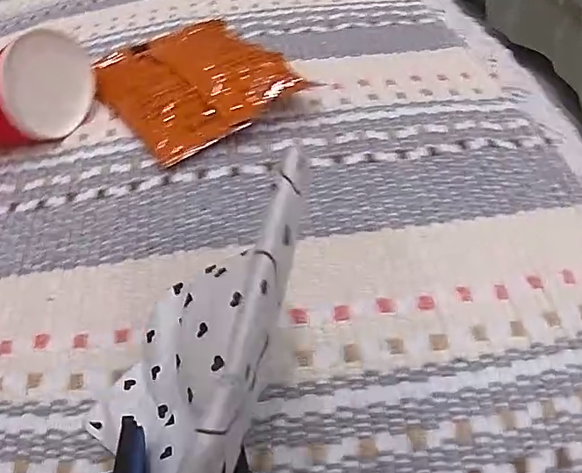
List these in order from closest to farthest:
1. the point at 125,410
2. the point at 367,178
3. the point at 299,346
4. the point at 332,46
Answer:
the point at 125,410 < the point at 299,346 < the point at 367,178 < the point at 332,46

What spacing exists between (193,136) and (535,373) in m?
0.147

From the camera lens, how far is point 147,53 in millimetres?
256

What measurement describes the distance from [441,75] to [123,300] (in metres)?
0.180

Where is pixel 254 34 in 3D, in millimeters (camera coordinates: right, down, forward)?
(-17, -112, 286)

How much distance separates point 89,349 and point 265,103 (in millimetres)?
121

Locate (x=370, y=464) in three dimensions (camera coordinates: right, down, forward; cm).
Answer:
(2.1, 5.4, 12.1)

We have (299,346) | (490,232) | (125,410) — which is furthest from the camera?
(490,232)

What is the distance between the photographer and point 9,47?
19.8cm

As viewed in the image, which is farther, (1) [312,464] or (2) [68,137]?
(2) [68,137]

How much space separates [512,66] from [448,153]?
0.096 metres

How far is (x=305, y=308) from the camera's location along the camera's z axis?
155mm

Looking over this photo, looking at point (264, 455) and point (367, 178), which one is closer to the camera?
point (264, 455)

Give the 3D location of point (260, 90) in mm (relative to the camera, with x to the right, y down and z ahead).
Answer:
(-11, -61, 222)

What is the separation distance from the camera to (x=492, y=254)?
0.550 feet

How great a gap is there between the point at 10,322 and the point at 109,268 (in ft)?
0.121

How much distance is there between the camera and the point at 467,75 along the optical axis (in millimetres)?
248

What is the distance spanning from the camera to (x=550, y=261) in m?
0.164

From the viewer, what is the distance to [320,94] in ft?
0.777

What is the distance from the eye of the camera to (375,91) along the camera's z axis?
237mm

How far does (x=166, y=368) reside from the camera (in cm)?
11.1

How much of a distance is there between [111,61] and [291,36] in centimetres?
9.7

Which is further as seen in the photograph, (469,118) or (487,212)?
(469,118)
